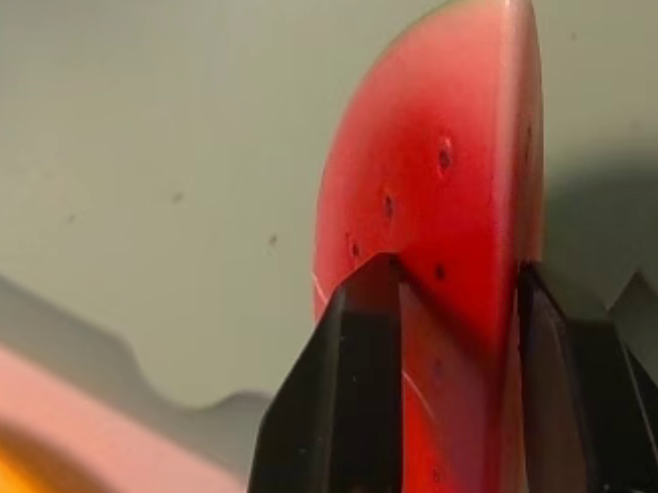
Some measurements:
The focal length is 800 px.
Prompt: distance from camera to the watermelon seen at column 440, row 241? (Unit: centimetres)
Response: 11.4 centimetres

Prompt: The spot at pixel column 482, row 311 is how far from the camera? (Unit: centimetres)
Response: 10.9 centimetres

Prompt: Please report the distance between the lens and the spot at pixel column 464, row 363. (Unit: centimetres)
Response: 11.5 centimetres

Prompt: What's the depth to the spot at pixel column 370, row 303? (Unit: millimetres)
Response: 102 millimetres

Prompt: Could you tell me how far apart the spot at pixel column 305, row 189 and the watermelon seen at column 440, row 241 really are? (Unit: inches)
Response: 3.2 inches

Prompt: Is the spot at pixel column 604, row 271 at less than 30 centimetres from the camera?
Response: yes

